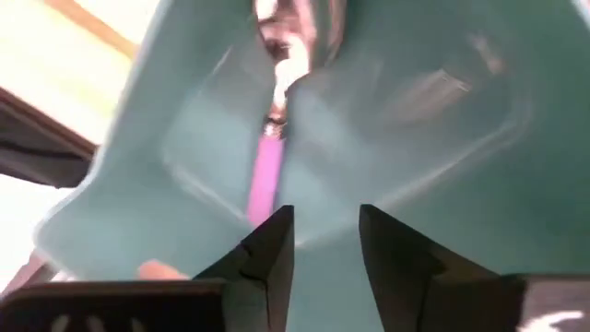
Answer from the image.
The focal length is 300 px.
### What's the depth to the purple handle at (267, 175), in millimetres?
181 millimetres

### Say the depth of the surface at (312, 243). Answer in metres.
0.208 metres

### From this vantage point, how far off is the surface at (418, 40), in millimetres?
114 millimetres

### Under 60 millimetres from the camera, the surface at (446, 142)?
nope

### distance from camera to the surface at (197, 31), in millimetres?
133 millimetres

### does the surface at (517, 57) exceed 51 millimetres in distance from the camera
yep

